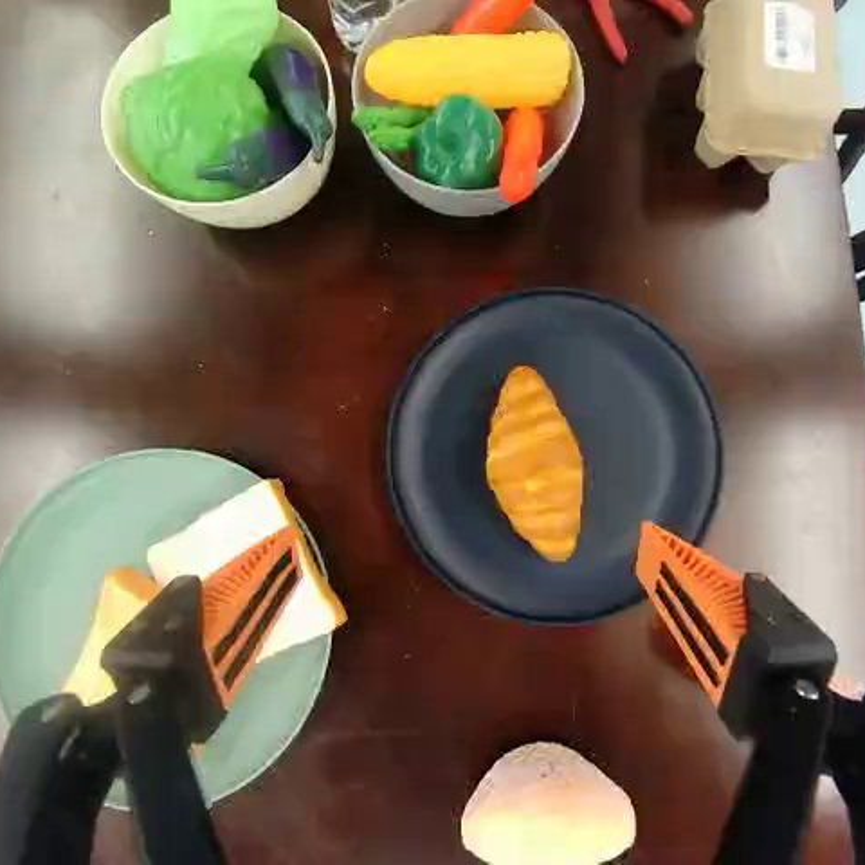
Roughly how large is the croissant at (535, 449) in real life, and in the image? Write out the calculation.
Physical size ≈ 13.0 cm
Edges: (535, 370), (535, 548)
Size in pixels = 548 - 370 = 178 px
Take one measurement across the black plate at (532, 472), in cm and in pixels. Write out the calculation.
Physical size ≈ 25.7 cm
Edges: (434, 571), (667, 338)
Size in pixels = √((667 - 434)² + (571 - 338)²) = 330 px
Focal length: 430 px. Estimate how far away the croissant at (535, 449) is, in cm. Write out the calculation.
Distance = focal length · physical size / size in pixels = 430 · 13.0 / 178 = 31.4 cm
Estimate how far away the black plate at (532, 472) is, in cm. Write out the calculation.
Distance = focal length · physical size / size in pixels = 430 · 25.7 / 330 = 33.5 cm
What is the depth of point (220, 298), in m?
0.352
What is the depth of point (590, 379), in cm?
34.6
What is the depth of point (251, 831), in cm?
31.2
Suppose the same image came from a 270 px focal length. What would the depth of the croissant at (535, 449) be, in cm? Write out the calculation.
Distance = focal length · physical size / size in pixels = 270 · 13.0 / 178 = 19.7 cm
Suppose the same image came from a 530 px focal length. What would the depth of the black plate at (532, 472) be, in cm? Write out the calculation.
Distance = focal length · physical size / size in pixels = 530 · 25.7 / 330 = 41.3 cm
